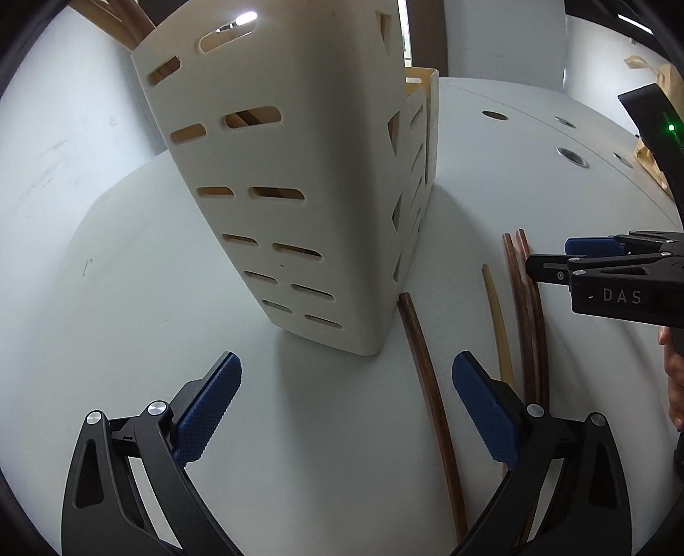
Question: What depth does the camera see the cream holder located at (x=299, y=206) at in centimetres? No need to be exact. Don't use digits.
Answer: eight centimetres

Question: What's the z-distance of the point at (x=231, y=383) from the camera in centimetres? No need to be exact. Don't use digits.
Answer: ten centimetres

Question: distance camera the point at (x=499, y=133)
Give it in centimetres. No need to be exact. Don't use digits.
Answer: thirty-three centimetres

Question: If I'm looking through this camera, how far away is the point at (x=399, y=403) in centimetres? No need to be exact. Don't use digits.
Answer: thirteen centimetres

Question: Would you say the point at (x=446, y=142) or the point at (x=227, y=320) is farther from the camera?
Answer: the point at (x=446, y=142)

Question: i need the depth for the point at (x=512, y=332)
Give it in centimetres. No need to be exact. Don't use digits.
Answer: fifteen centimetres

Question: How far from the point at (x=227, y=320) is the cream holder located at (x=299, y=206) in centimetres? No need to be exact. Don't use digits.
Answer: fourteen centimetres

